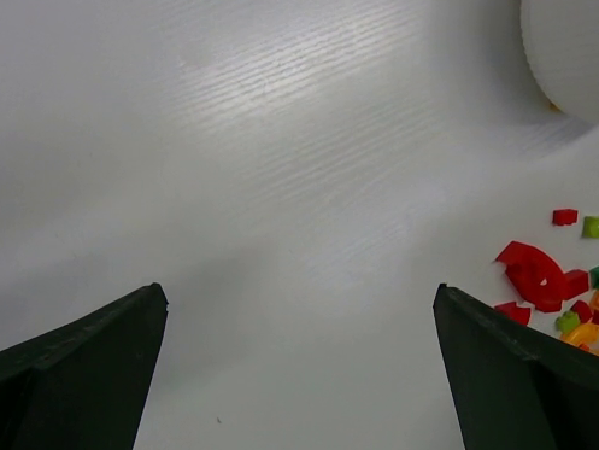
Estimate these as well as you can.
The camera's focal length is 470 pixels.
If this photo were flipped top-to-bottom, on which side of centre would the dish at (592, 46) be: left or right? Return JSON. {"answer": "right"}
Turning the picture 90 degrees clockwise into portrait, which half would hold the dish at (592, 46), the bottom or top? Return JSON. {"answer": "bottom"}
